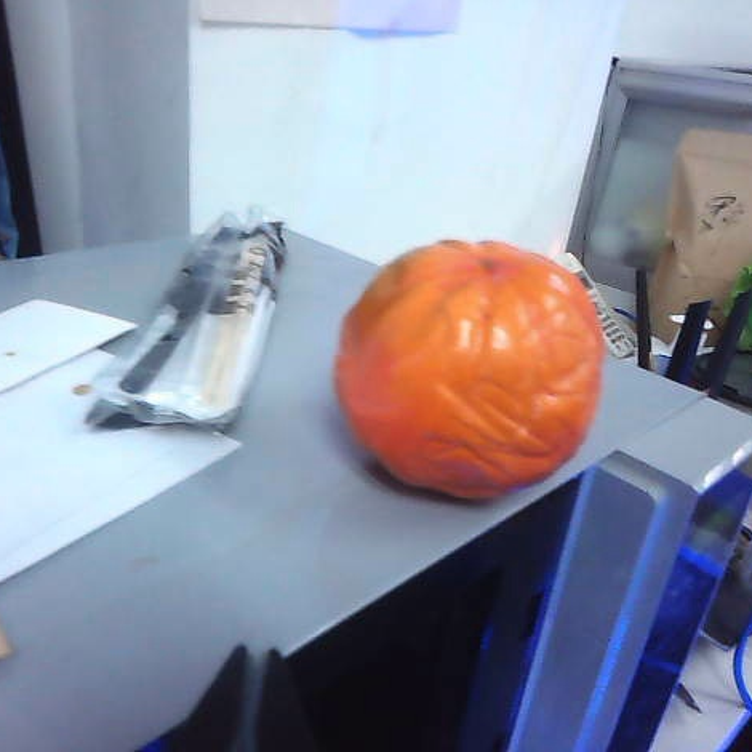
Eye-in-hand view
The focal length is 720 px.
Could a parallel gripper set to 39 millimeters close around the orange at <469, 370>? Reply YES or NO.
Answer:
NO
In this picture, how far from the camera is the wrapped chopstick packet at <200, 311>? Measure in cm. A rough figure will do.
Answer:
31
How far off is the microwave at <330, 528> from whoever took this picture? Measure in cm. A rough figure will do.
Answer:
20
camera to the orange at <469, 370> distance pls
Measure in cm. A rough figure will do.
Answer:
18
